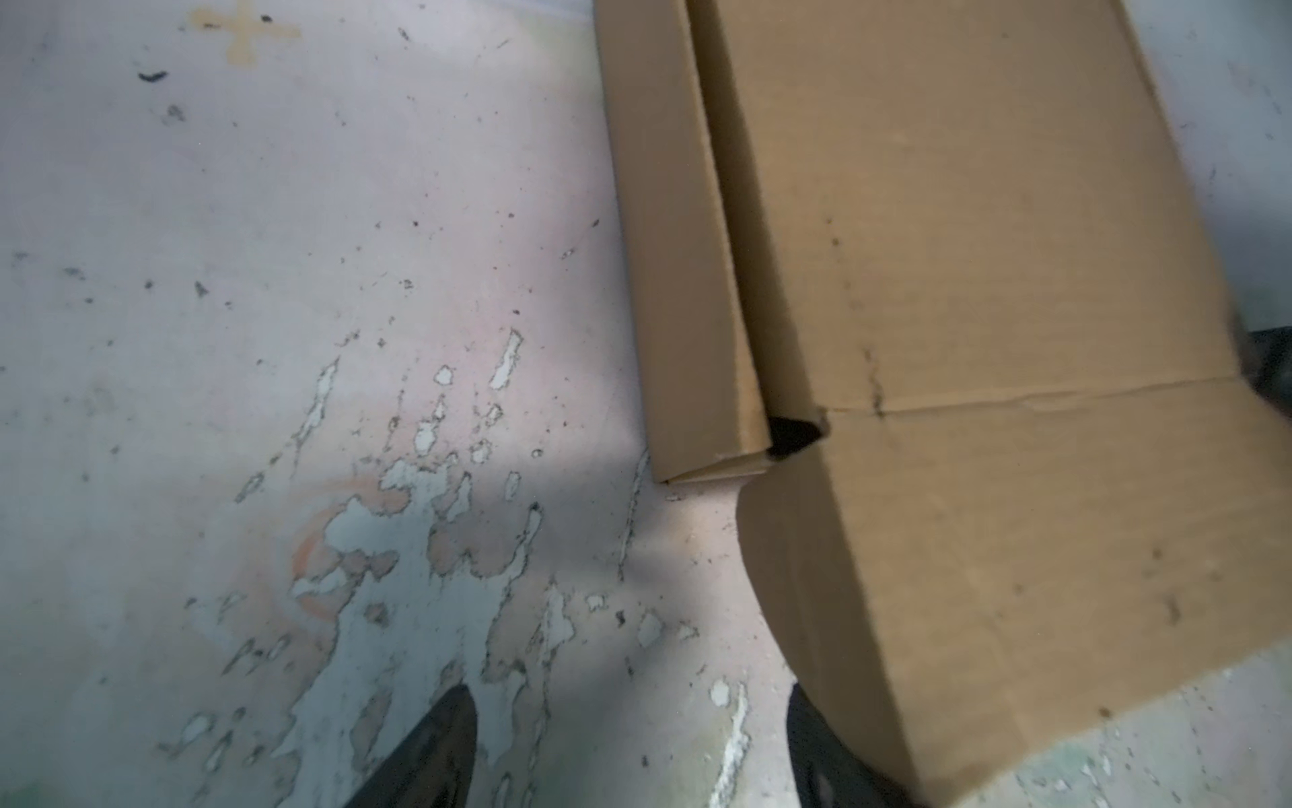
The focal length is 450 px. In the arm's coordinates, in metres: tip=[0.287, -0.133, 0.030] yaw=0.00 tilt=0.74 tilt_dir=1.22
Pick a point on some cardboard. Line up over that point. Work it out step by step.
Cardboard: pixel (1020, 548)
Spot straight below the gripper: (598, 677)
Gap right in the image ≈ 0.058 m
Gap up in the image ≈ 0.030 m
Image right, in the arm's axes = (cos(yaw), sin(yaw)) = (cos(0.00), sin(0.00)) = (1.000, 0.000)
Image up, in the arm's axes = (-sin(yaw), cos(yaw)) = (0.000, 1.000)
Move = gap right * image right + gap up * image up = 0.058 * (1.000, 0.000) + 0.030 * (0.000, 1.000) = (0.058, 0.030) m
New position = tip + move = (0.287, -0.133) + (0.058, 0.030) = (0.345, -0.103) m
Distance to move = sqrt(0.058^2 + 0.030^2) = 0.065 m
Lined up to begin with (within 0.02 m)? 0.065 >= 0.02, so no
